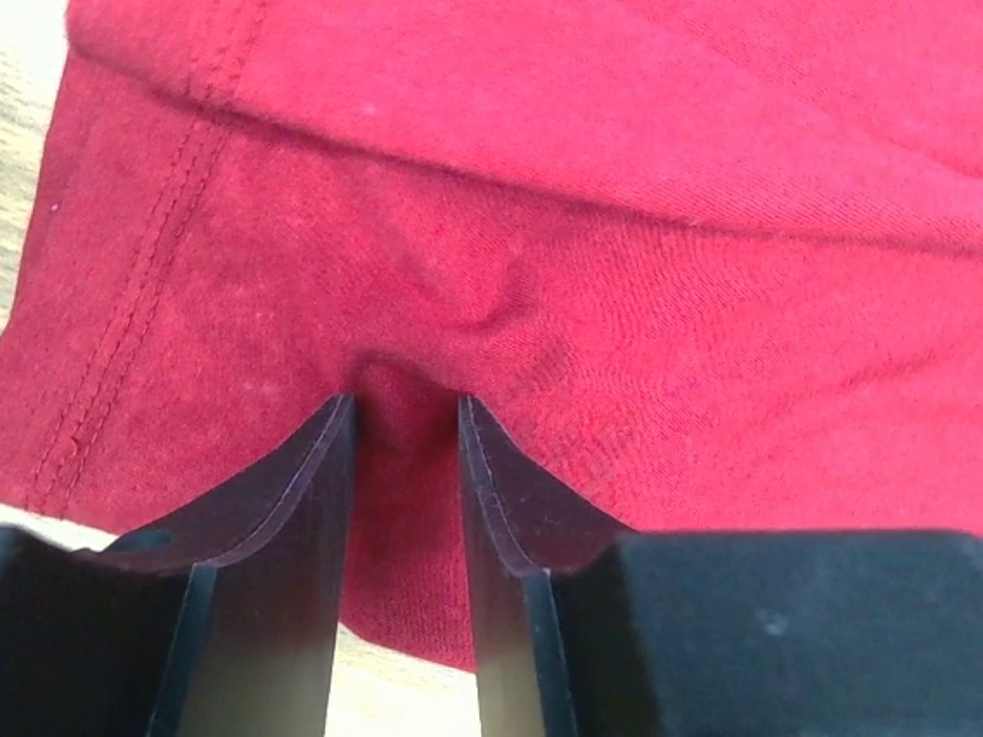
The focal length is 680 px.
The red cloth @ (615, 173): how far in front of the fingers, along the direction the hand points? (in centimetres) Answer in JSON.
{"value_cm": 3.0}

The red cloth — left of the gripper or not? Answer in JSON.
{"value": false}

